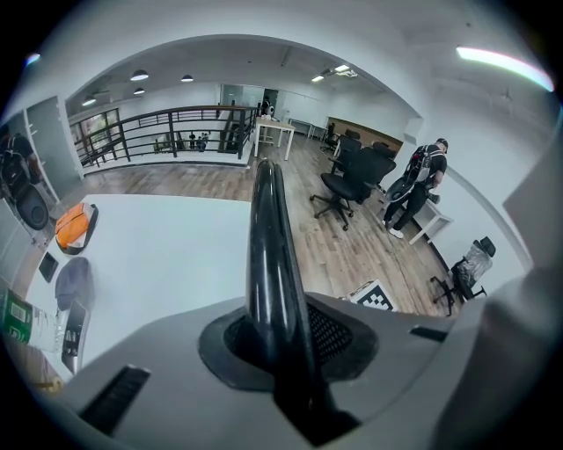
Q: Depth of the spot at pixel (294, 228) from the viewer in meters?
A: From the viewpoint of this photo, the spot at pixel (294, 228) is 1.48 metres away.
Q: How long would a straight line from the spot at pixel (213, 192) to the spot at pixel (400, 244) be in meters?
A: Going straight from the spot at pixel (213, 192) to the spot at pixel (400, 244) covers 2.96 metres.
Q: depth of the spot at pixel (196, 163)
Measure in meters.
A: In camera coordinates, the spot at pixel (196, 163) has a depth of 2.12 metres.
